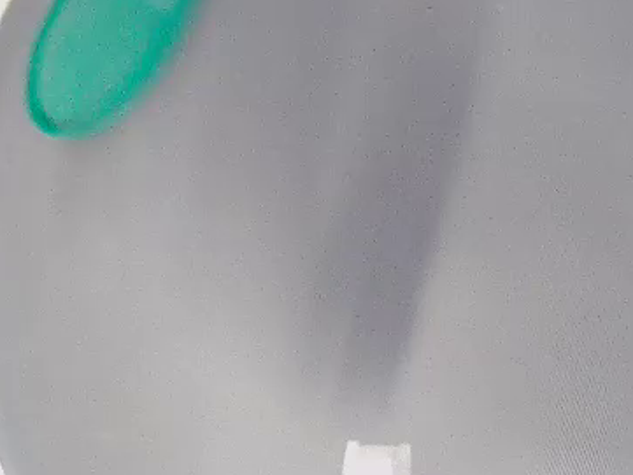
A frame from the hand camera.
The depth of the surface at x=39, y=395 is 141 millimeters.
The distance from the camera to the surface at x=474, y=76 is 101 millimeters.
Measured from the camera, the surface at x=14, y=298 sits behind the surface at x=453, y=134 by 40 millimeters.
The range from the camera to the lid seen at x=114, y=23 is 125 millimeters.
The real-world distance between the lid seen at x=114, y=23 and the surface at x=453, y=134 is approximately 110 millimeters.
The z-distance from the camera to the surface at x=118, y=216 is 125 millimeters.
